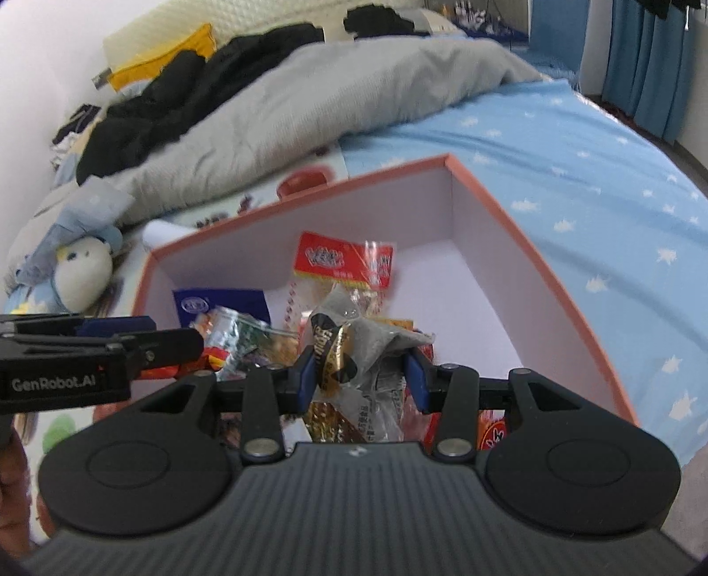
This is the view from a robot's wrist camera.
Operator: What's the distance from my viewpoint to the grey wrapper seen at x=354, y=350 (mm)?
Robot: Depth: 127 millimetres.
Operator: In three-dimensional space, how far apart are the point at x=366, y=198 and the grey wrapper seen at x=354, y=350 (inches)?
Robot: Roughly 8.4 inches.
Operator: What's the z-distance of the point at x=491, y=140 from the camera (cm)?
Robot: 47.9 centimetres, roughly.
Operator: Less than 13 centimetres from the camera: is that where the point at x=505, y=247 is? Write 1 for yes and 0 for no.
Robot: 0
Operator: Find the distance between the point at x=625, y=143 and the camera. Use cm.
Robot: 44.8 centimetres.
